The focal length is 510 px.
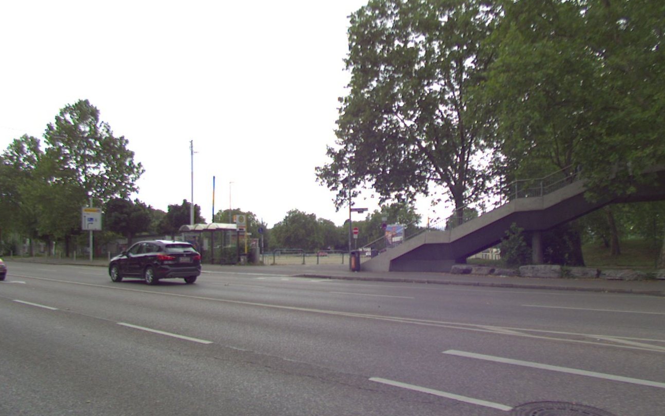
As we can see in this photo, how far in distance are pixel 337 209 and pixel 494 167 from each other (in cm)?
1072

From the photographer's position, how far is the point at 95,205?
45.9m

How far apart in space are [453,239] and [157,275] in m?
13.6

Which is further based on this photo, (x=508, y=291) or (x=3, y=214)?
(x=3, y=214)

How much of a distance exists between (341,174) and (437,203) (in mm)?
6402

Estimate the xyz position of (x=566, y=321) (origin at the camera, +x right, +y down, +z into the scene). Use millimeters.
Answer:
(4190, 1971, 8904)

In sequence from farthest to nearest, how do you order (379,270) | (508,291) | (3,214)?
1. (3,214)
2. (379,270)
3. (508,291)

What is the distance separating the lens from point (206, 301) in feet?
41.4

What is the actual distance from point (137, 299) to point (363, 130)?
1858 cm

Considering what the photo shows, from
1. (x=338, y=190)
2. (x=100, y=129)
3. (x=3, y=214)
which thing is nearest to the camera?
(x=338, y=190)

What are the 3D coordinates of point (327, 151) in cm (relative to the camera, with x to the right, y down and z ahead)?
(-25, -333, 3126)

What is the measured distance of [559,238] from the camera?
28624 mm

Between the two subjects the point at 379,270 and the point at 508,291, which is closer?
the point at 508,291

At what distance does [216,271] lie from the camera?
1843cm

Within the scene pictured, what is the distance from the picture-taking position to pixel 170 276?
693 inches

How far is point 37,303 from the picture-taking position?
12.3 meters

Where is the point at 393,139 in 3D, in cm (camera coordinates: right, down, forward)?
(393, -421, 3264)

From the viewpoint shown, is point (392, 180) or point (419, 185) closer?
point (392, 180)

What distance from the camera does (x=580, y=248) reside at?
31904 mm

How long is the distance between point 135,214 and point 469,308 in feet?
128

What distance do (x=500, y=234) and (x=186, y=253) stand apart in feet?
48.6

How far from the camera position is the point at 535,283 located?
1809 cm

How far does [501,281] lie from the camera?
61.6ft
